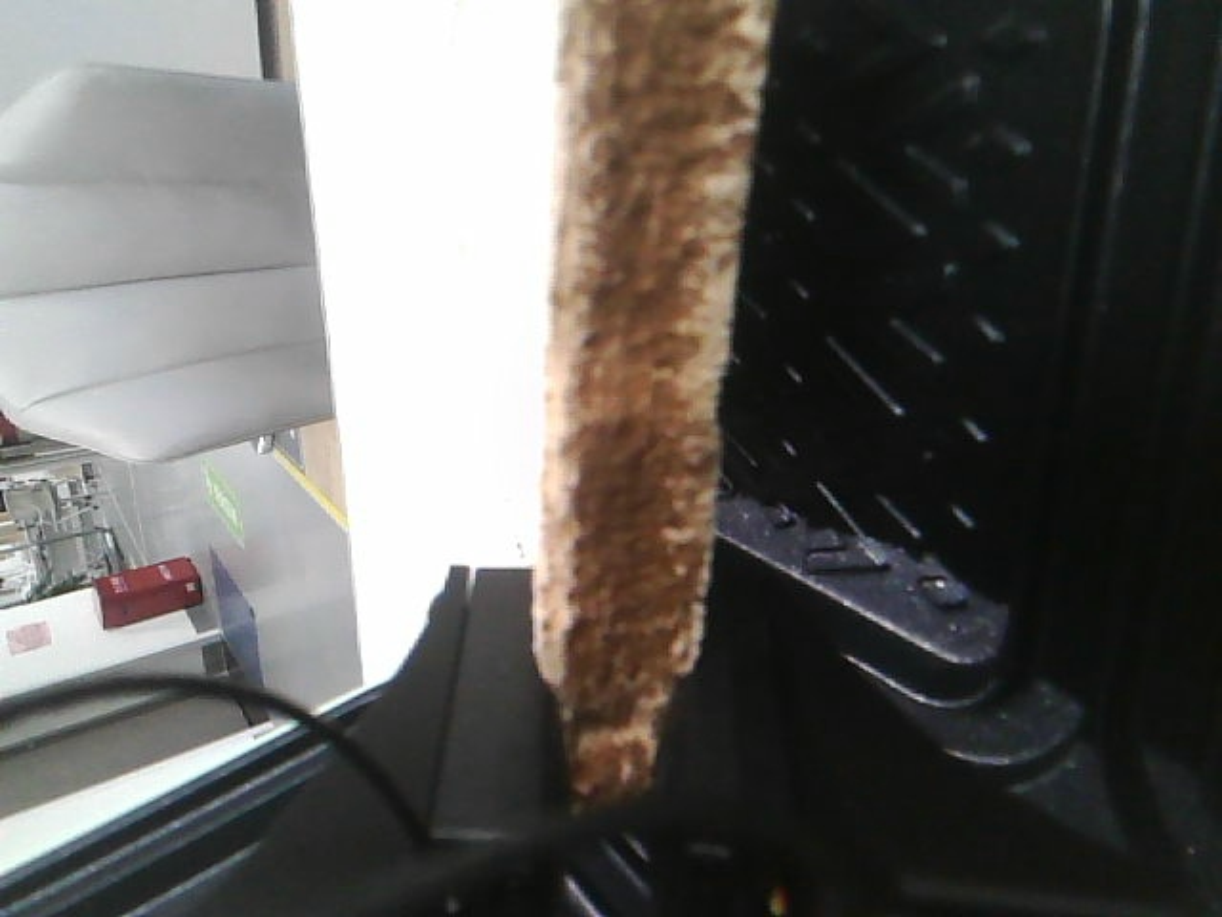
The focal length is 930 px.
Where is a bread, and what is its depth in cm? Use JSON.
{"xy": [659, 77], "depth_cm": 6.8}
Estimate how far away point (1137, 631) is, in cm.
10.6
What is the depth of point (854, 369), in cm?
13.7
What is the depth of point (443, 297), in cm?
36.9
